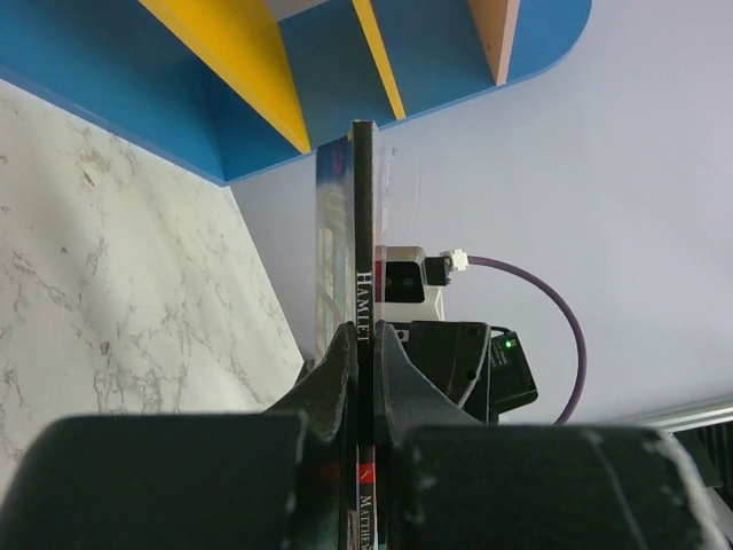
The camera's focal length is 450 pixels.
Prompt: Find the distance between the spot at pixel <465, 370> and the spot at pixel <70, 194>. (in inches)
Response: approximately 13.5 inches

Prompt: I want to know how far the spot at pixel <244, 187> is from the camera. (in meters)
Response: approximately 0.699 meters

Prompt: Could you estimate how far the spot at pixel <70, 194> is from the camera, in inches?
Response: approximately 14.4 inches

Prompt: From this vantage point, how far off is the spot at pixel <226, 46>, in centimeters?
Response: approximately 40.0 centimeters

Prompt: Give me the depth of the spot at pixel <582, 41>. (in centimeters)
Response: approximately 62.8 centimeters

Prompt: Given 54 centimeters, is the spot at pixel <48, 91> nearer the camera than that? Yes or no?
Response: yes

